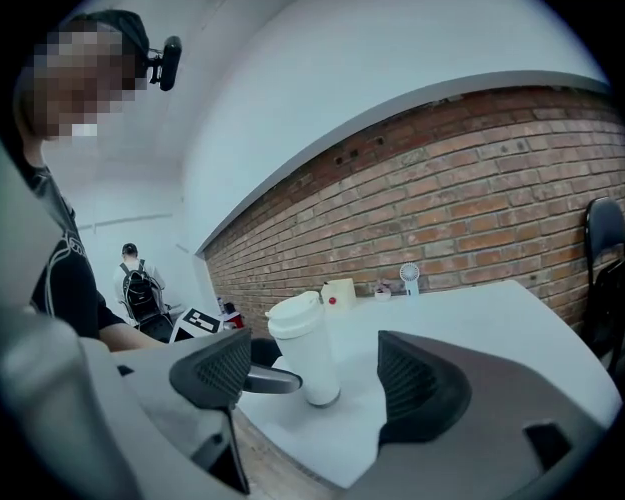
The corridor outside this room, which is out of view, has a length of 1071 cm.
The spot at (251, 158) vs the bottle seen at (306, 348): is the first one nearer the camera? Write 1 for yes and 0 for no. 0
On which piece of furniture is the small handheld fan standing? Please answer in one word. Table
Where along the depth axis is the spot at (303, 371), counting from the camera in millimetres? 188 mm
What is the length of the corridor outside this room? The corridor is 1071 cm long.
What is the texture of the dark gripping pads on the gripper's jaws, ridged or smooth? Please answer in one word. Ridged
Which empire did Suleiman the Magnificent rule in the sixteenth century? The Ottoman Empire
Guess how far the spot at (190, 347) is from the lens. In millimetres, please. 51 mm
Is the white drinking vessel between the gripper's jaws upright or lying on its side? It is upright.
Roughly how far is the bottle seen at (306, 348) from the spot at (345, 228) in the actual scene in millimetres? 544 mm
